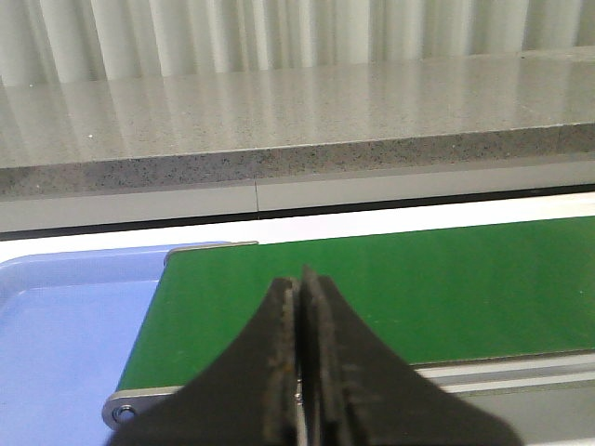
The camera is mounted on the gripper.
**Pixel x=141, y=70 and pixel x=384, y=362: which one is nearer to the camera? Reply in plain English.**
Pixel x=141, y=70 and pixel x=384, y=362 differ in depth, and the closer of them is pixel x=384, y=362.

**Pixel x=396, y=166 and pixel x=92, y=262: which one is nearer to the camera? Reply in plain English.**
Pixel x=396, y=166 and pixel x=92, y=262 differ in depth, and the closer of them is pixel x=92, y=262.

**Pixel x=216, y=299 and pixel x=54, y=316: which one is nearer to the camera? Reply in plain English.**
Pixel x=216, y=299 and pixel x=54, y=316 differ in depth, and the closer of them is pixel x=216, y=299.

